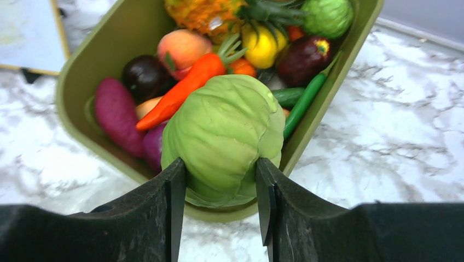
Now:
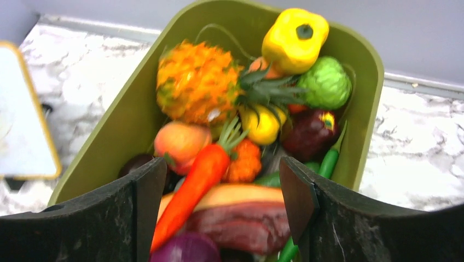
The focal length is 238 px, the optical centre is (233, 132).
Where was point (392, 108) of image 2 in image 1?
[393, 58]
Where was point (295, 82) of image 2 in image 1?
[299, 6]
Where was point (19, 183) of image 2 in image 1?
[33, 77]
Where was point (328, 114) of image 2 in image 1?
[323, 41]
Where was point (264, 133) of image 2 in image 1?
[261, 55]
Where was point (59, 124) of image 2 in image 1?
[72, 31]
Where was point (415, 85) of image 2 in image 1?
[423, 41]
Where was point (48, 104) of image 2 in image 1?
[61, 10]
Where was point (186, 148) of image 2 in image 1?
[186, 53]
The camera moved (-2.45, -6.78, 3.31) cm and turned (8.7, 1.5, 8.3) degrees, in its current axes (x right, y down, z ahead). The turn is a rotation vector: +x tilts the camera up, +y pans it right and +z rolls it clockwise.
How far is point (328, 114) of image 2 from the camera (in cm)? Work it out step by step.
Match in image 1: (323, 41)
Lens distortion: small
Corrected for the turn = (323, 41) rotated by (-8.7, -1.5, -8.3) degrees = (301, 70)
Parallax in y = 70 - 114 = -44 px
Pixels from centre = 70 - 132 = -62 px
Depth = (focal length * move down - pixels from centre * move ahead) / parallax = (238 * (-6.78) - (-62) * 3.31) / (-44) = (-1613.64 - (-205.22)) / (-44) = -1408.42 / (-44) = 32.0 cm
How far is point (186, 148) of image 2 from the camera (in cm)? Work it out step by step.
Match in image 1: (186, 53)
Lens distortion: small
Corrected for the turn = (186, 53) rotated by (-8.7, -1.5, -8.3) degrees = (173, 99)
Parallax in y = 99 - 148 = -49 px
Pixels from centre = 99 - 132 = -33 px
Depth = (focal length * move down - pixels from centre * move ahead) / parallax = (238 * (-6.78) - (-33) * 3.31) / (-49) = (-1613.64 - (-109.23)) / (-49) = -1504.41 / (-49) = 30.7 cm
